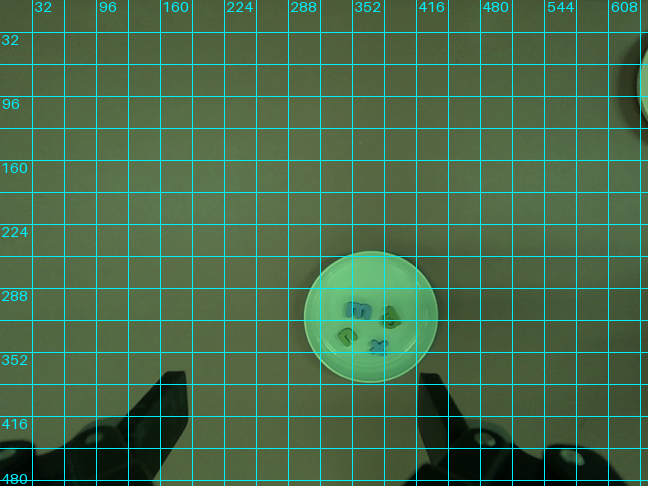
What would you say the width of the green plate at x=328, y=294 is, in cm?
Approx. 20.1 centimetres

